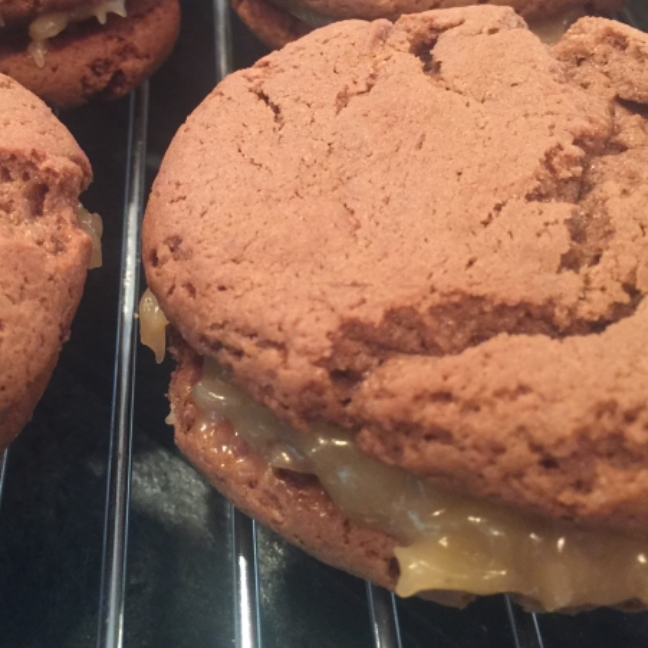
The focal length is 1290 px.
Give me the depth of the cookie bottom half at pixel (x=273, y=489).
Approximately 14.5 centimeters
